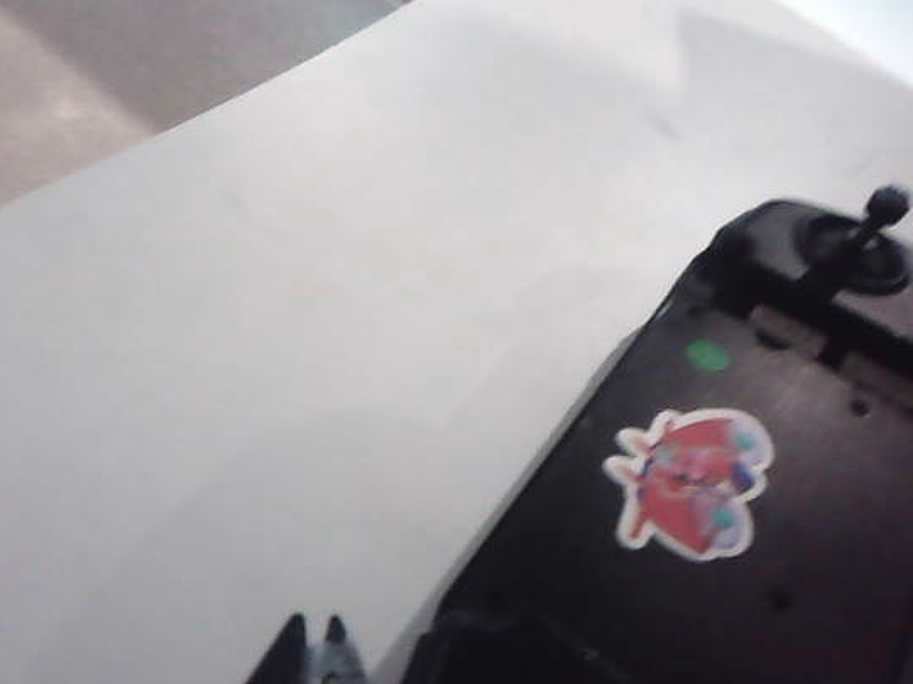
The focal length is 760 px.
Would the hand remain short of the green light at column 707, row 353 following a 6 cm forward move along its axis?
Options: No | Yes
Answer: Yes
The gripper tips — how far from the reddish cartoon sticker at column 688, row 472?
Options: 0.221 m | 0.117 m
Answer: 0.117 m
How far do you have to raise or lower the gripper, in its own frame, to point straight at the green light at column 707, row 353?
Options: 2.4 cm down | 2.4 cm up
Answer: 2.4 cm down
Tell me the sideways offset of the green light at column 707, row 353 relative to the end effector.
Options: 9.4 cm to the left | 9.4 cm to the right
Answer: 9.4 cm to the right
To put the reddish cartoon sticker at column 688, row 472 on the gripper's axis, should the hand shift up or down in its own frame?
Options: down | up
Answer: down
